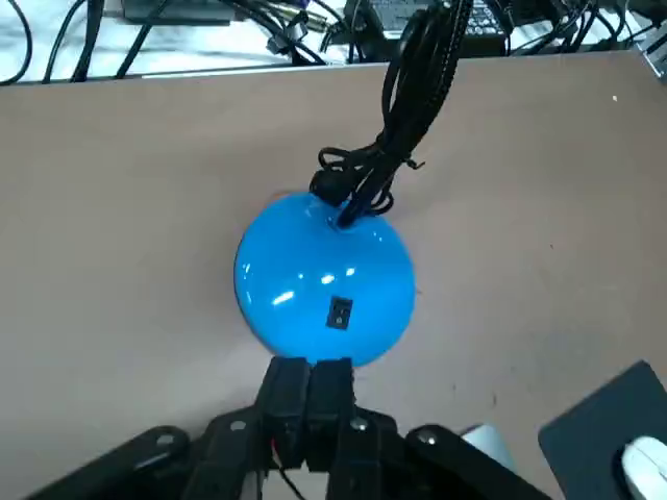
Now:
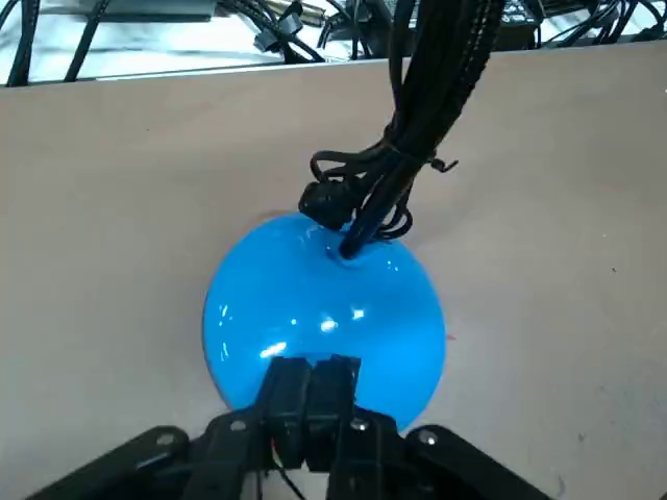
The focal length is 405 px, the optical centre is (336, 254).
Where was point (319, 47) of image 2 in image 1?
[321, 51]
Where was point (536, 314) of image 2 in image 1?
[486, 278]
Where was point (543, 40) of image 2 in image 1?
[513, 47]
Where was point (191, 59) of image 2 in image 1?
[216, 60]
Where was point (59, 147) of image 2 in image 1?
[117, 133]
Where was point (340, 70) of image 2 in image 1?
[339, 73]
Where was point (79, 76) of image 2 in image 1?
[128, 73]
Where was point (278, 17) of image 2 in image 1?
[287, 23]
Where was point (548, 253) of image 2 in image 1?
[500, 231]
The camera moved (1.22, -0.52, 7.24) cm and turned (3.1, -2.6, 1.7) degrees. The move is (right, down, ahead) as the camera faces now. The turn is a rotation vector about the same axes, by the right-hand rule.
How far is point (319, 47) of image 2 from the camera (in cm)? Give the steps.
In image 1: (321, 51)
Lens distortion: small
Corrected for the turn = (321, 51) rotated by (-3.1, 2.6, -1.7) degrees = (334, 78)
Parallax in y = 78 - 47 = 31 px
Pixels from centre = 78 - 254 = -176 px
Depth = (focal length × move down - pixels from centre × move ahead) / parallax = (405 × (-0.52) - (-176) × 7.24) / 31 = (-210.6 - (-1274.24)) / 31 = 1063.64 / 31 = 34.3 cm
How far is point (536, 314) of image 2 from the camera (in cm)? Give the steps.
In image 1: (486, 278)
Lens distortion: small
Corrected for the turn = (486, 278) rotated by (-3.1, 2.6, -1.7) degrees = (509, 296)
Parallax in x = 509 - 536 = -27 px
Pixels from centre = 509 - 336 = 173 px
Depth = (focal length × move right - pixels from centre × move ahead) / parallax = (405 × 1.22 - 173 × 7.24) / (-27) = (494.1 - 1252.52) / (-27) = -758.42 / (-27) = 28.1 cm
